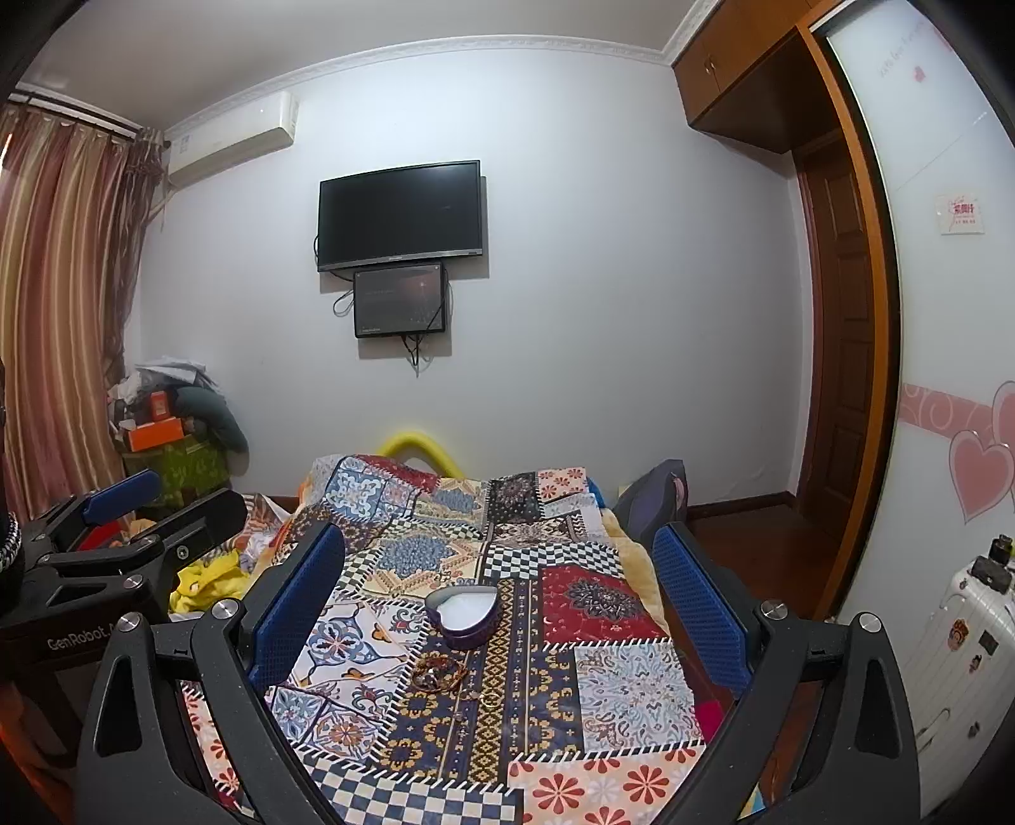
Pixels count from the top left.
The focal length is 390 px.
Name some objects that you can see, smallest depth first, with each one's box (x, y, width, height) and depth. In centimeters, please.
beaded bracelet: [411, 651, 55, 42]; 37.4 cm
purple heart-shaped box: [424, 585, 76, 65]; 45.3 cm
yellow cloth: [601, 509, 71, 128]; 66.0 cm
orange box: [149, 390, 21, 31]; 123.7 cm
flat screen television: [317, 161, 166, 111]; 146.4 cm
dark grey backpack: [614, 459, 74, 92]; 151.5 cm
small black monitor: [353, 263, 93, 75]; 153.8 cm
yellow curved tube: [377, 432, 88, 46]; 171.5 cm

